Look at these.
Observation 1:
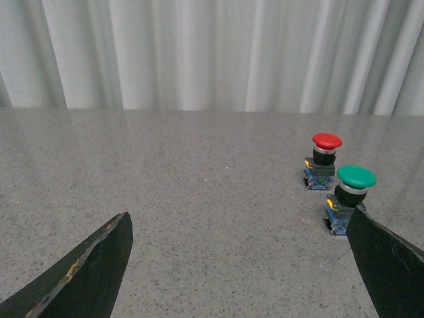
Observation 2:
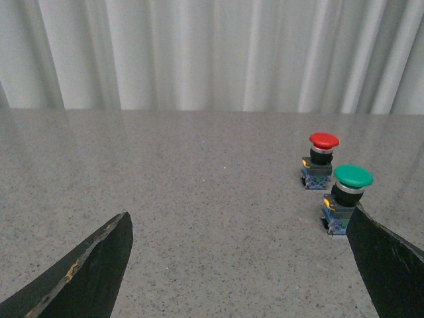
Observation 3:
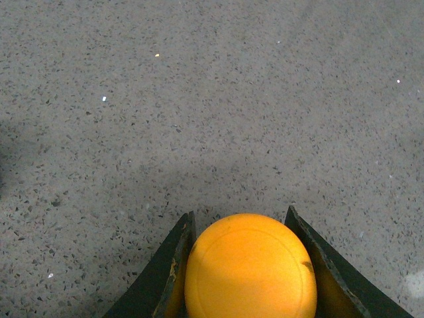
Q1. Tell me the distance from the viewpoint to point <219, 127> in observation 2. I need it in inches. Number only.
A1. 23.4

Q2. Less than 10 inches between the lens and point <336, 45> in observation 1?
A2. No.

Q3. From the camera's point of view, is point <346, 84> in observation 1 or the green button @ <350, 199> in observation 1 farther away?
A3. point <346, 84> in observation 1

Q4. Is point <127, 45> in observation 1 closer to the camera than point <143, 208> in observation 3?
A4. No.

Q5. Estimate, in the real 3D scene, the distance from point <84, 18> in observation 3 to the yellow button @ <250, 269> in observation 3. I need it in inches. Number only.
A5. 9.6

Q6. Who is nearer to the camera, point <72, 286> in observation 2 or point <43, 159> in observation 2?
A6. point <72, 286> in observation 2

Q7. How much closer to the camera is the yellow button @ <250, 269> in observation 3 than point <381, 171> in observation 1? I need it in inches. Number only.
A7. 14.2

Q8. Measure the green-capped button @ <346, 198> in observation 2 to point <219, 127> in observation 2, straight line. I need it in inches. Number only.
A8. 14.1

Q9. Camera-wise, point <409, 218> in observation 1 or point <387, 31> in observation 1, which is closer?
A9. point <409, 218> in observation 1

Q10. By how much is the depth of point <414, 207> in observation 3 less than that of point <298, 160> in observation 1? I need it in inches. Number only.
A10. 10.0

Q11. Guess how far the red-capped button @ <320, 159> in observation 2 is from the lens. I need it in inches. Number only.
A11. 14.2

